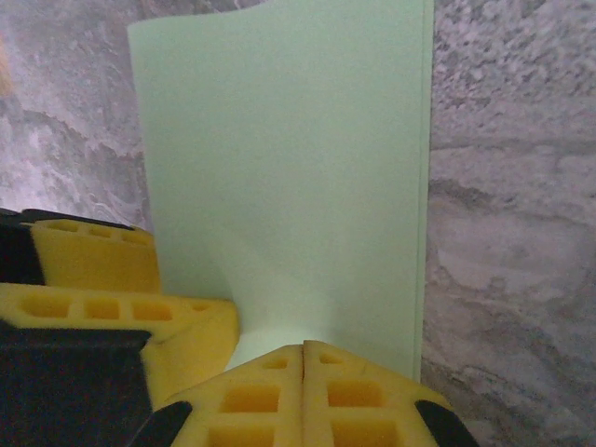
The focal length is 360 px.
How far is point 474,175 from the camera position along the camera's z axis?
0.065 m

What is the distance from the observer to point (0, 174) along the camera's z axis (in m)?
0.481

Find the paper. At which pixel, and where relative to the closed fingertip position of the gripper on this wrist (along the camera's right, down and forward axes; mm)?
(289,167), offset (-4, -50, 0)

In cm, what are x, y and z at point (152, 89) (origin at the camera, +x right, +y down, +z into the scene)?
(-5.4, -4.9, 13.2)

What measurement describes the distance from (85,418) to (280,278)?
55 mm

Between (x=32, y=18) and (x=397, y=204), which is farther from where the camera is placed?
(x=32, y=18)

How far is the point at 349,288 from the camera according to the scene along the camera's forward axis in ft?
0.290

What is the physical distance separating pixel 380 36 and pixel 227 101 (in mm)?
48

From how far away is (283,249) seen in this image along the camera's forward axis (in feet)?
0.331

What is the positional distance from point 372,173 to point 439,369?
1.76 inches

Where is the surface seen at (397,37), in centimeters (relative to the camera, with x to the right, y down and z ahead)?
(1.9, -3.6, 7.0)

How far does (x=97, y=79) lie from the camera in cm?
18.0

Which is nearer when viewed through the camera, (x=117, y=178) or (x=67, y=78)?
(x=117, y=178)

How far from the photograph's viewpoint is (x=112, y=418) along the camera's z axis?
0.079 metres

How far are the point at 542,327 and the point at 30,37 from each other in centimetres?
32.9

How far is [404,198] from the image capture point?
0.075 meters

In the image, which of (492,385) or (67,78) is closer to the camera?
(492,385)

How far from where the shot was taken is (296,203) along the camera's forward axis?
94 mm
